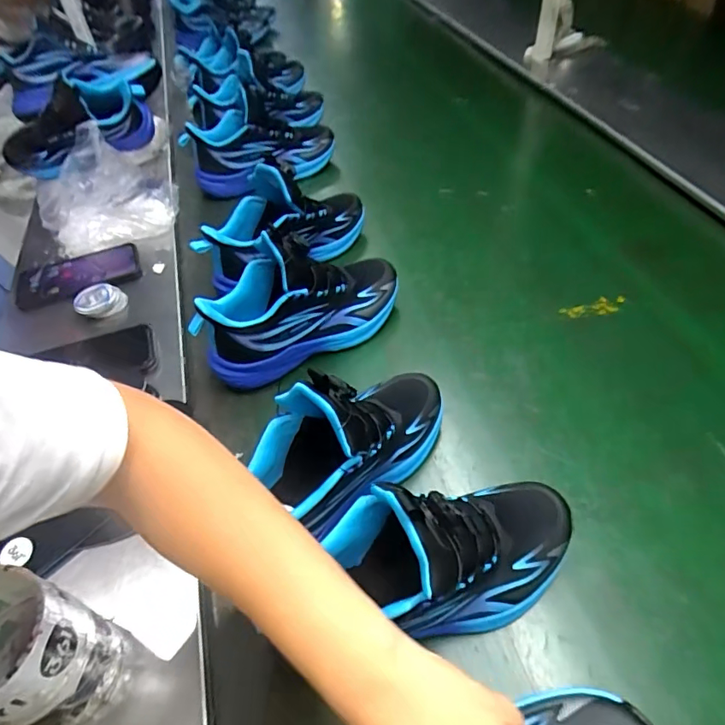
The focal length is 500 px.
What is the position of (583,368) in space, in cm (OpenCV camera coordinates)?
(26.6, 0.8, 60.3)

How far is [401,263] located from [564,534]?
439 millimetres

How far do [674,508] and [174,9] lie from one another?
74.07 inches

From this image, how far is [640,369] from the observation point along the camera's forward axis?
597 mm

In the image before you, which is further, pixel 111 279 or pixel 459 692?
pixel 111 279

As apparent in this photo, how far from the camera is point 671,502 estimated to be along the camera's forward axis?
48.3 centimetres

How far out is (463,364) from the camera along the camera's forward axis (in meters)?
0.616

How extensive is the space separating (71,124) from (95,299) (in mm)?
378

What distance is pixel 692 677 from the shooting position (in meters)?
0.383

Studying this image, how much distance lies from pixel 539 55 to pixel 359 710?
61.89 inches

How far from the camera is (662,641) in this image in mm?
399

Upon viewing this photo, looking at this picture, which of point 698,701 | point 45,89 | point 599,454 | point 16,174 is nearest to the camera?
point 698,701

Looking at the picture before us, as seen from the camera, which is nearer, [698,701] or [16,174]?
[698,701]

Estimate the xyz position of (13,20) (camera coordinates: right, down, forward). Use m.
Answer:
(-0.960, -0.942, 1.378)

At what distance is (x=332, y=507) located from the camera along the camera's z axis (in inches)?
16.15

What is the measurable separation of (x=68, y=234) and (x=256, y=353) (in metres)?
0.440

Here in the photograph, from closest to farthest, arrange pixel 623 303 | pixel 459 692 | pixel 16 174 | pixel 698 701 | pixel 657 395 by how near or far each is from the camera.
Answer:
pixel 459 692, pixel 698 701, pixel 657 395, pixel 623 303, pixel 16 174

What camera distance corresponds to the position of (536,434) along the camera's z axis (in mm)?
535

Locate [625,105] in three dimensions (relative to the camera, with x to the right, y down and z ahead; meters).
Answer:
(0.557, -0.544, 1.062)

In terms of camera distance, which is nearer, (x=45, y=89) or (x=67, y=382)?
(x=67, y=382)

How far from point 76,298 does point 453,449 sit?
0.534 m

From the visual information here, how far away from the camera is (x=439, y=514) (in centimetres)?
33.1

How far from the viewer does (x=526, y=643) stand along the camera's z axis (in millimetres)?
408
